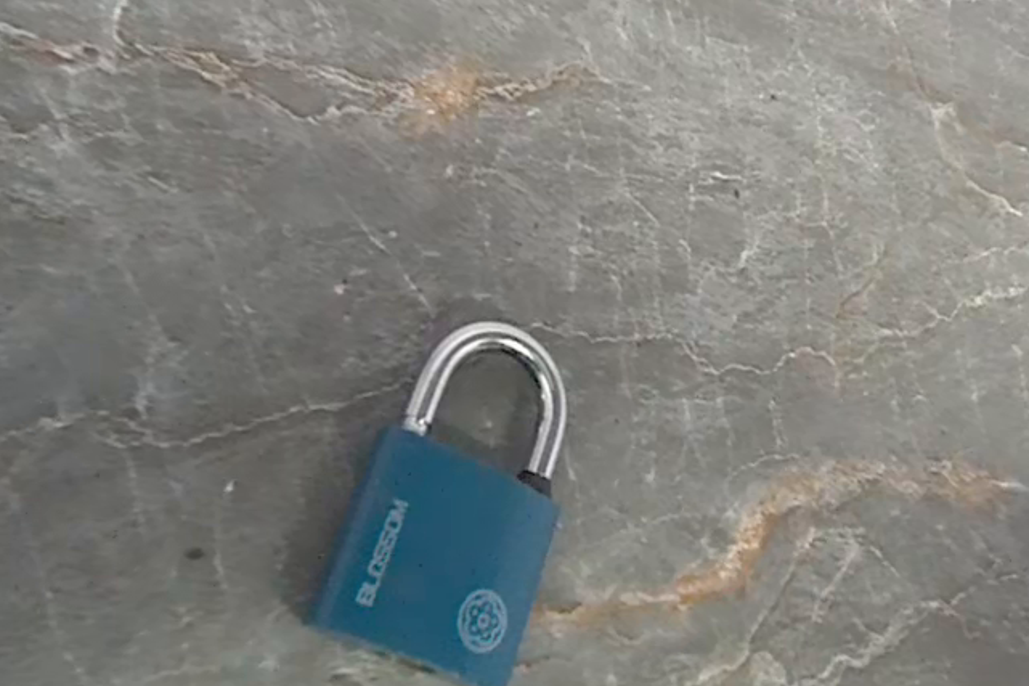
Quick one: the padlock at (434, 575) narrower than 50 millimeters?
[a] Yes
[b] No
a

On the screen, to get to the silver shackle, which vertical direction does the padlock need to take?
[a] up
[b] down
a

